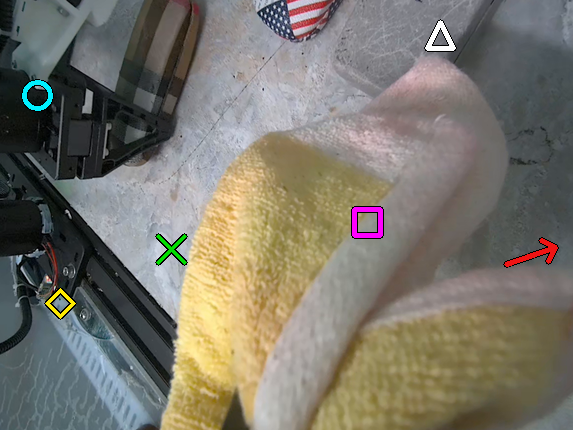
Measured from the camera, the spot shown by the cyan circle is 23 cm away.
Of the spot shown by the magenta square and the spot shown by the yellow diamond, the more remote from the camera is the spot shown by the yellow diamond.
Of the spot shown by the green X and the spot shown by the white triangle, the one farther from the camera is the spot shown by the green X.
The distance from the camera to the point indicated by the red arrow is 19 cm.
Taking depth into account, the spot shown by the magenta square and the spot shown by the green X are 28 cm apart.
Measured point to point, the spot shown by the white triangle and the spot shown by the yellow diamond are 47 cm apart.
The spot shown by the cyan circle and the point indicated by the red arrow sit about 34 cm from each other.
